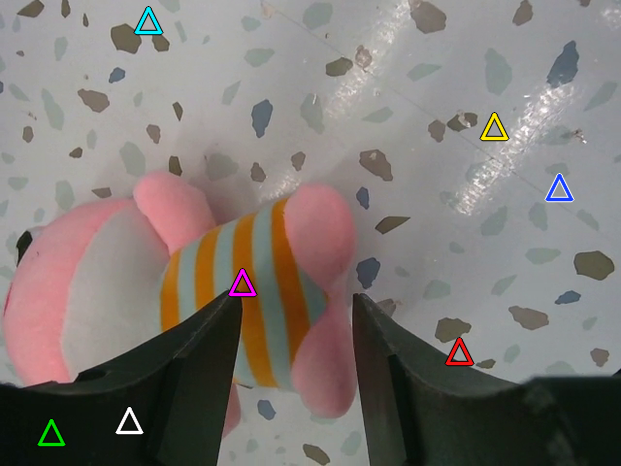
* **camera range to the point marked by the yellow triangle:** 18 centimeters
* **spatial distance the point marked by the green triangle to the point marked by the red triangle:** 21 centimeters
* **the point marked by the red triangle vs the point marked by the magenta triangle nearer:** the point marked by the magenta triangle
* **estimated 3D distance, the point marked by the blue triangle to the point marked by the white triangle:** 20 centimeters
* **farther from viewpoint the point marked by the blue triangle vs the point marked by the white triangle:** the point marked by the blue triangle
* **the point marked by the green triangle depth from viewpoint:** 4 centimeters
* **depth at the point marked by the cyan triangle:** 20 centimeters
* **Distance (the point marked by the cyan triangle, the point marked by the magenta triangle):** 15 centimeters
